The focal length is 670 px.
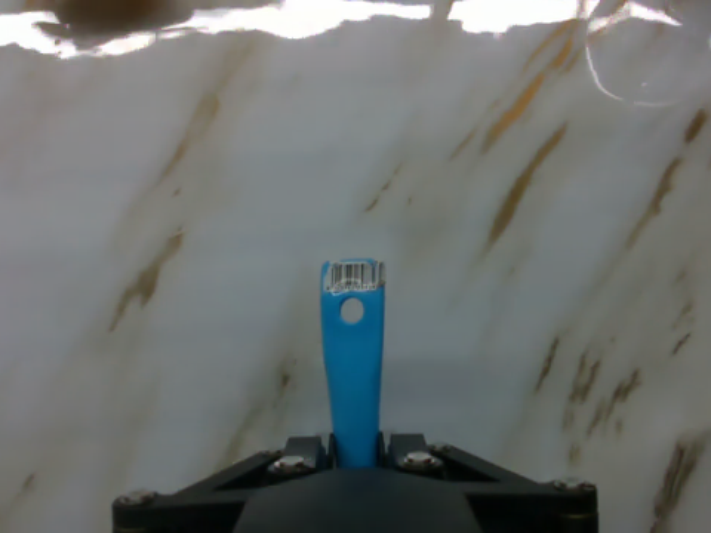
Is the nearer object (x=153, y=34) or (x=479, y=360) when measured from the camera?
(x=479, y=360)

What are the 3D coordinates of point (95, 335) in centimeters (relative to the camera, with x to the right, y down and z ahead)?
(-12.1, 3.2, 31.6)

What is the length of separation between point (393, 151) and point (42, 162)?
0.171 m

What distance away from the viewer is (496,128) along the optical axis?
13.04 inches

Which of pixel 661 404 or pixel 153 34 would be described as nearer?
pixel 661 404

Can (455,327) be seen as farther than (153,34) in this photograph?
No

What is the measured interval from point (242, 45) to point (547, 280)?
0.191 meters

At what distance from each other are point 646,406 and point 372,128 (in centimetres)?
18.5

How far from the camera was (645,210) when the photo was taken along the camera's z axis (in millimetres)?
324

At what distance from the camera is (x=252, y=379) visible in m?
0.313

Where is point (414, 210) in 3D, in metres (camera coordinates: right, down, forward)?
(0.029, -0.027, 0.325)

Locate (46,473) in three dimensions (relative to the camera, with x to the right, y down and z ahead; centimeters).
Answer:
(-13.9, 9.3, 30.7)

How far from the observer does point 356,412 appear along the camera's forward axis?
6.20 inches

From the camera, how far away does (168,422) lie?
1.018 ft

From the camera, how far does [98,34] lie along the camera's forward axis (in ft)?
1.113

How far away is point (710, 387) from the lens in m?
0.311

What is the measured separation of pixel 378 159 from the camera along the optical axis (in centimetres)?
32.9

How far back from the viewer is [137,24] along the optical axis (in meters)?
0.340

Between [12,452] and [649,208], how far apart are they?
32.0 centimetres

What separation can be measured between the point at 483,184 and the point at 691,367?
0.130 metres

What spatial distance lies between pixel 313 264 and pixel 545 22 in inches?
6.75
